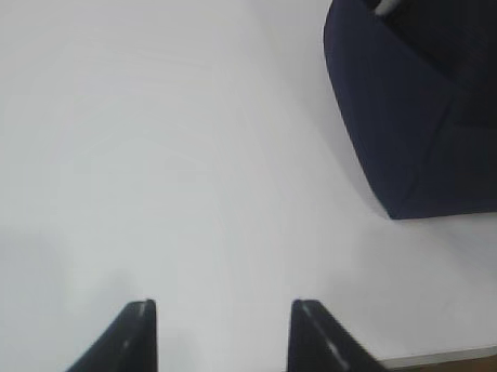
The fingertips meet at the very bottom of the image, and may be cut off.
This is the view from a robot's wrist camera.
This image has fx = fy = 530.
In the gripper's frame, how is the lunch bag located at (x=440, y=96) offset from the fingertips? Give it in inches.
Right: 4.4 inches, up: 1.0 inches, forward: 7.0 inches
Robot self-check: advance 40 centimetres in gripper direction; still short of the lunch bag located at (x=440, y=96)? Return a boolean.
False
